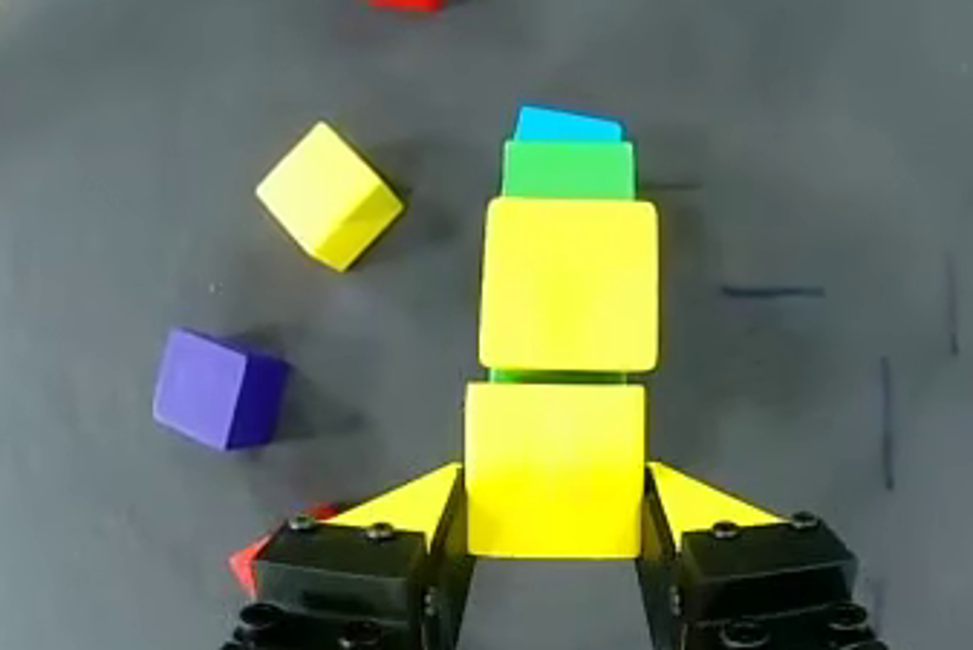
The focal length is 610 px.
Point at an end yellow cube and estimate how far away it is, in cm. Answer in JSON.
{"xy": [552, 452], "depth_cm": 9.3}
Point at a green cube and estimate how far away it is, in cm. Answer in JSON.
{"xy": [541, 169], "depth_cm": 13.9}
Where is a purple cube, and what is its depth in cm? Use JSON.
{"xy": [220, 388], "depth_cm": 15.2}
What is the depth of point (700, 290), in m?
0.195
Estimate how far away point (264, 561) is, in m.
0.067
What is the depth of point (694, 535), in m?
0.080
